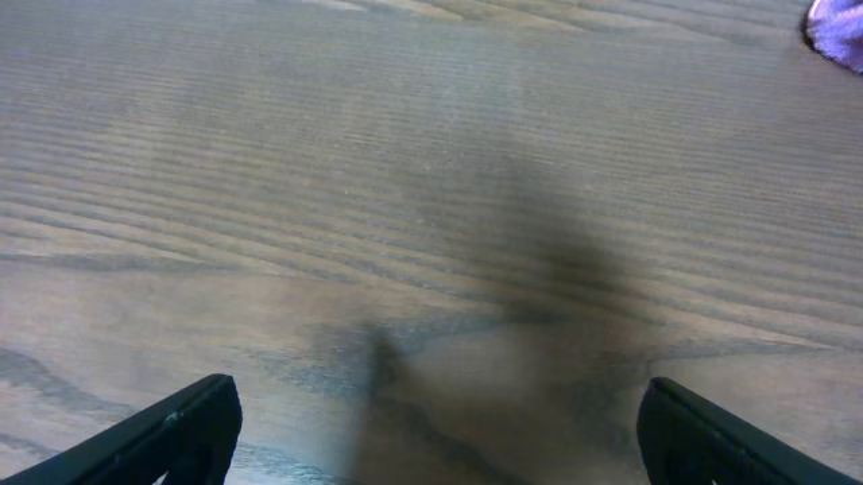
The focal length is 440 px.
What horizontal-and-vertical displacement aligns the gripper with the purple cloth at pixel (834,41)? Measure in cm.
Answer: 23.0cm to the right, 6.7cm up
How far should I advance the hand so its fingertips are level with the purple cloth? Measure in cm.
Answer: 20.6cm
